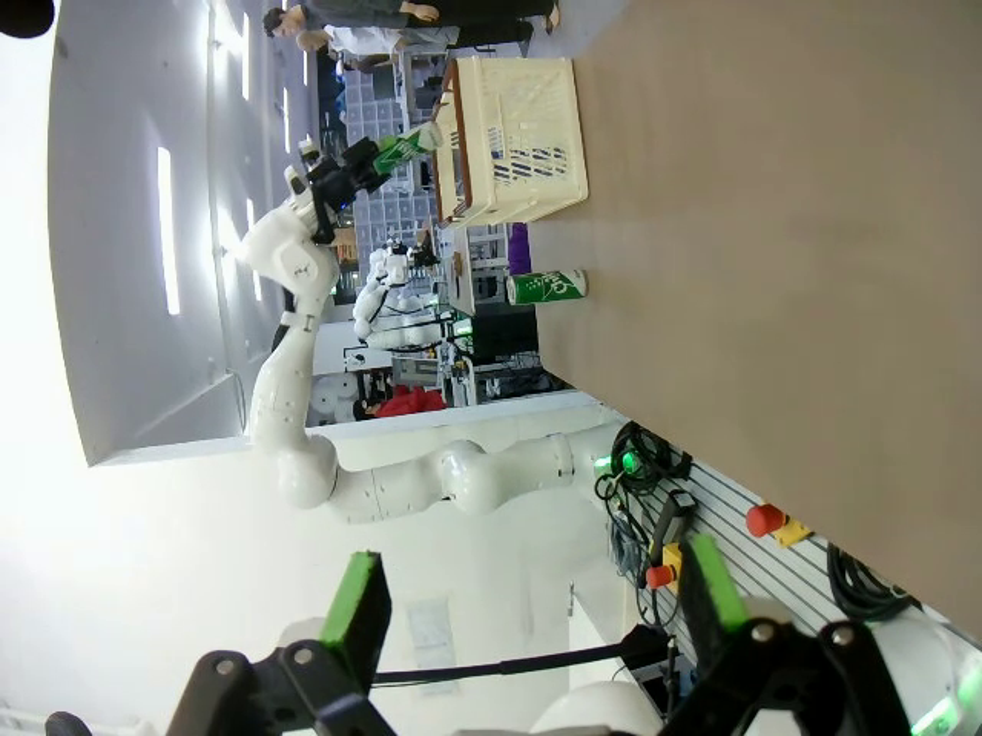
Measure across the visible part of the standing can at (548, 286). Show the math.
Actual span ~ 13.9 cm
Edge pixels: (507, 291), (586, 282)
Span in the image = sqrt((586 - 507)**2 + (291 - 282)**2) = 80 px
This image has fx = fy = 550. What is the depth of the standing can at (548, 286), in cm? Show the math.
Depth = focal length * actual span / span in the image = 550 * 13.9 / 80 = 95.6 cm
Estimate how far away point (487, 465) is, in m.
1.077
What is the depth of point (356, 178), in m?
0.946
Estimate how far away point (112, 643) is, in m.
1.935
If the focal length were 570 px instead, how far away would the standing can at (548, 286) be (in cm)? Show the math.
Depth = focal length * actual span / span in the image = 570 * 13.9 / 80 = 99.0 cm
